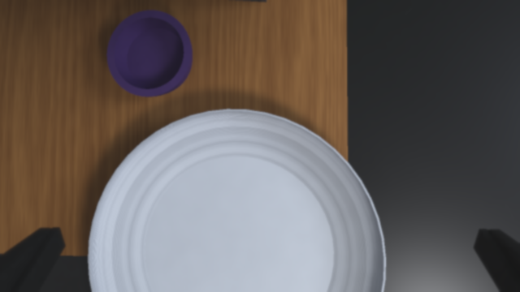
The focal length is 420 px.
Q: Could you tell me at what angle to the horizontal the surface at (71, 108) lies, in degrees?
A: 0
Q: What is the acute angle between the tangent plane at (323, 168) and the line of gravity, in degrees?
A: 62
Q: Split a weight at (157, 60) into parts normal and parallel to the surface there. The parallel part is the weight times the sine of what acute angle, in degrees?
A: 0
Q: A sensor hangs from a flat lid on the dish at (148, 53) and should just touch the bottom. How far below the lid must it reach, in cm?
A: 1.2
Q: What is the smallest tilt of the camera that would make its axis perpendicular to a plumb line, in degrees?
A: 83
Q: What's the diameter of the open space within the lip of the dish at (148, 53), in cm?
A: 4.5
